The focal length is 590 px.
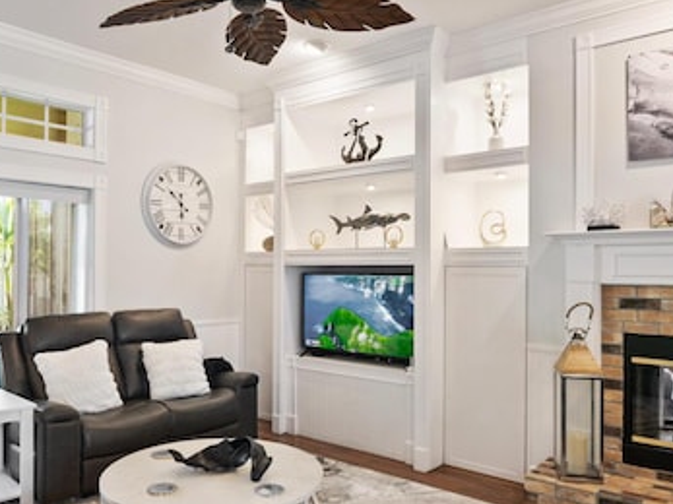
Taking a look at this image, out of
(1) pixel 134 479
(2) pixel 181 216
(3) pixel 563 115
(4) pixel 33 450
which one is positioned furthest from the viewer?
(2) pixel 181 216

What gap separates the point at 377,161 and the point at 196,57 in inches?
60.0

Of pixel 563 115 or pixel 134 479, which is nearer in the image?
pixel 134 479

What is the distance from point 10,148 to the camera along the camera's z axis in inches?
150

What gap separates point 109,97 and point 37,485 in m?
2.77

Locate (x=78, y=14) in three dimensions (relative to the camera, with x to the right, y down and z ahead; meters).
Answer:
(-1.59, -1.45, 3.61)

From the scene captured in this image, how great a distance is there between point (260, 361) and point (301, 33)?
8.85ft

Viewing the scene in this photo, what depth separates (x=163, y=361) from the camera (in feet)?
12.9

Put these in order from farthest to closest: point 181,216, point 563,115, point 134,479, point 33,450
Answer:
point 181,216
point 563,115
point 33,450
point 134,479

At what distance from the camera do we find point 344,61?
14.7 feet

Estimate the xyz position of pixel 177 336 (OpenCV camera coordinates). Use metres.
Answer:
(-1.19, 0.63, 4.30)

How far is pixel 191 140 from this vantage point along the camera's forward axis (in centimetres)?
494

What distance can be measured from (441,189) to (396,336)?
1.07 metres

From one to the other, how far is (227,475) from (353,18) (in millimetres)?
1853

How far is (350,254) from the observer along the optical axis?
447 centimetres

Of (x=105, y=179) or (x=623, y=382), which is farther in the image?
(x=105, y=179)

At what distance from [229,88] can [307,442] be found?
9.95 feet

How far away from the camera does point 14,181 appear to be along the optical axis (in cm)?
385

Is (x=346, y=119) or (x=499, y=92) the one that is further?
(x=346, y=119)

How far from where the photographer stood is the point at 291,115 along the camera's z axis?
4.93 metres

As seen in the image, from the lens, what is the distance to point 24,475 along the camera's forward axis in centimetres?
300

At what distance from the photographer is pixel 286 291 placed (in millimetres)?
4795

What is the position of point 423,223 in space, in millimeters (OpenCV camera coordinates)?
(572, -181, 4034)
